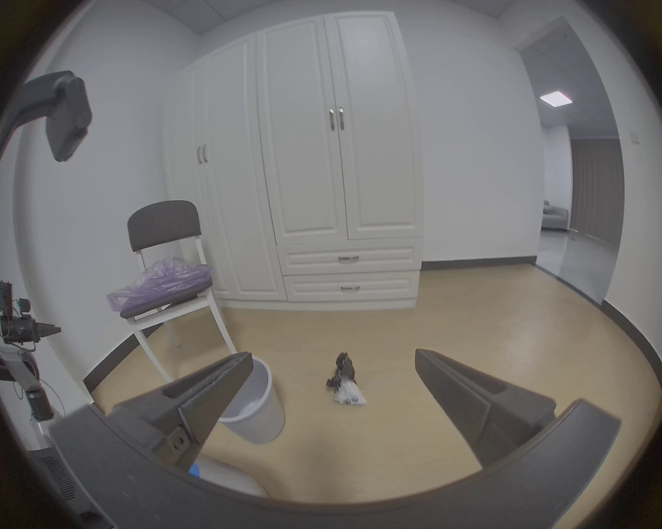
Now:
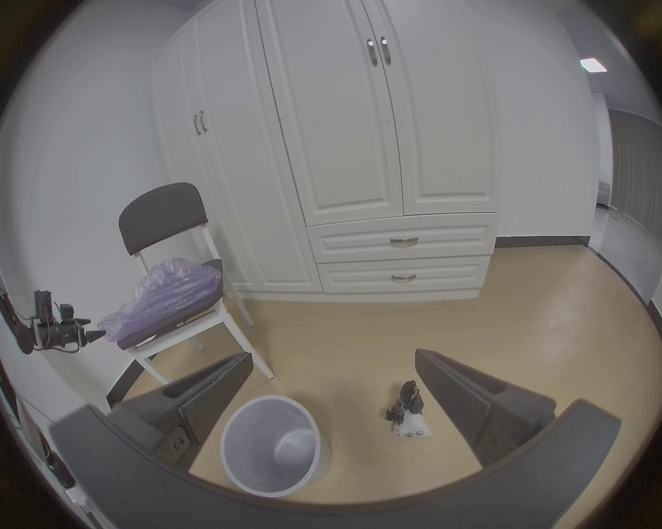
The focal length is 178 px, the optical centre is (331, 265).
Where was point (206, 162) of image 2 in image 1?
[203, 186]
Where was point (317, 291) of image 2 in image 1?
[283, 300]
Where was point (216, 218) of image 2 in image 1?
[206, 234]
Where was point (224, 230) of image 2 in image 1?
[210, 243]
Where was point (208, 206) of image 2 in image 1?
[202, 222]
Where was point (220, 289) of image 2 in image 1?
[210, 280]
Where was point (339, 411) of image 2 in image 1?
[293, 386]
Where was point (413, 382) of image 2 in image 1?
[345, 353]
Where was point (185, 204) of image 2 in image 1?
[184, 217]
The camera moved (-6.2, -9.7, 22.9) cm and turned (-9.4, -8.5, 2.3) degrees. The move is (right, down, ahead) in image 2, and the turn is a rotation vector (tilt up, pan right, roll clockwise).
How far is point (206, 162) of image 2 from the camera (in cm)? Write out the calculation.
In image 1: (203, 186)
Lens distortion: too large to triangulate
Depth ~ 67.7 cm
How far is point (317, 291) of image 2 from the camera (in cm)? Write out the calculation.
In image 1: (283, 300)
Lens distortion: small
With the camera's turn undone = (283, 300) rotated by (9.4, 8.5, -2.3) degrees = (312, 271)
Parallax in y = 271 - 291 = -20 px
Pixels from centre = 271 - 265 = 6 px
Depth = (focal length * move down - pixels from centre * move ahead) / parallax = (178 * (-9.7) - 6 * 22.9) / (-20) = (-1726.6 - 137.4) / (-20) = -1864 / (-20) = 93.2 cm
